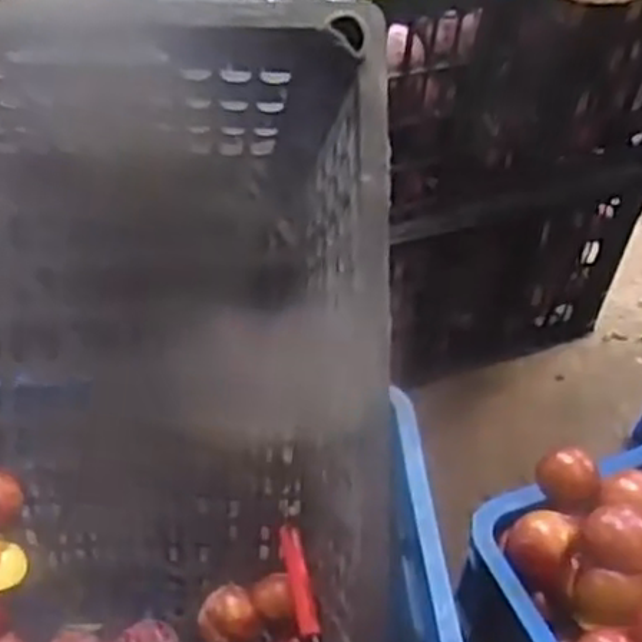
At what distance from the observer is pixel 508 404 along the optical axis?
124.5cm

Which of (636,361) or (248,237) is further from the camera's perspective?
(636,361)

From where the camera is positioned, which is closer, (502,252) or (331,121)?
(331,121)

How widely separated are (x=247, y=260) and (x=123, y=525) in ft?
0.827

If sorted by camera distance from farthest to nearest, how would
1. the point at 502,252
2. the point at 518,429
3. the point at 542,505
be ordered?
the point at 518,429, the point at 502,252, the point at 542,505

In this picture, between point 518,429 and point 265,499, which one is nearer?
point 265,499

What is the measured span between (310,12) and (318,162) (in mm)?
235

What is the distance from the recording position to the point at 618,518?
67.1cm

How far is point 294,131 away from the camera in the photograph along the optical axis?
2.457 feet

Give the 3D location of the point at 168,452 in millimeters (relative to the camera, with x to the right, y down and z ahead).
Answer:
(-133, 114, 765)

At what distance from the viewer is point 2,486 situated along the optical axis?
2.394ft

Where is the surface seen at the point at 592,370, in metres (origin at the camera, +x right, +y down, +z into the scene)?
(0.376, 0.071, 1.268)

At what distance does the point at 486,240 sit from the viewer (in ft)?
3.499

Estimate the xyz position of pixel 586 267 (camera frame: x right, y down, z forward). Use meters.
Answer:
(0.359, -0.070, 1.255)

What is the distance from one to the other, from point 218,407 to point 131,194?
19.7 cm

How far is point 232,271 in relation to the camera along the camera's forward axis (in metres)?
0.775

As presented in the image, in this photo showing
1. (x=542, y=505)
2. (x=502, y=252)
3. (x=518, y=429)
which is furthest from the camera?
(x=518, y=429)

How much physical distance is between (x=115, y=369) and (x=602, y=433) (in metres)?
0.689

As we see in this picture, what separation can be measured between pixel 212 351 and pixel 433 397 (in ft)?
1.832

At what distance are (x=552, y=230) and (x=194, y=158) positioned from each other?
1.715 ft

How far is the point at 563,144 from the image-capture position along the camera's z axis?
41.45 inches

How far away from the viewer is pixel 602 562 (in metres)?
0.669

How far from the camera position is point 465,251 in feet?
3.478
